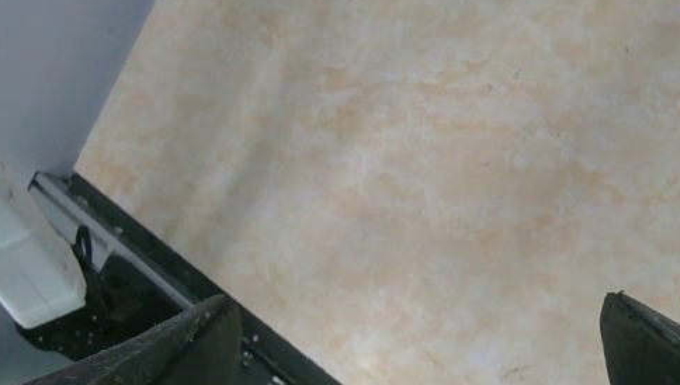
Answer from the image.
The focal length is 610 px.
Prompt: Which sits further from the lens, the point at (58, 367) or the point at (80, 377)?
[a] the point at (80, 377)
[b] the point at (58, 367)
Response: b

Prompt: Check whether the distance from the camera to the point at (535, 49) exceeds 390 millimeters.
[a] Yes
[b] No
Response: a

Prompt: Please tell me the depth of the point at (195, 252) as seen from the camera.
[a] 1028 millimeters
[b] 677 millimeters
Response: b

